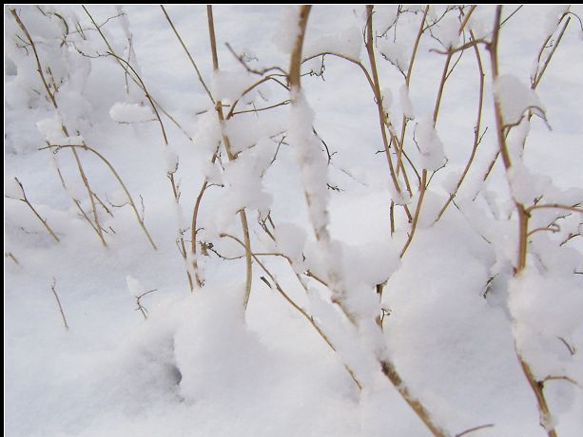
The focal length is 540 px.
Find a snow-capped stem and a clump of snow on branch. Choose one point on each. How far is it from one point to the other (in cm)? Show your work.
Snow-capped stem: at (517, 271), depth ≈ 50.2 cm
Clump of snow on branch: at (547, 312), depth ≈ 46.6 cm
Difference across the image ≈ 3.7 cm
Depth difference = 50.2 − 46.6 = 3.6 cm
Total distance = √(difference across the image² + depth difference²) = √(3.7² + 3.6²) = 5.2 cm
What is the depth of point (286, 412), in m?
0.704
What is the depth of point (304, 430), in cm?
68.4
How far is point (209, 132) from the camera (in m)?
0.611
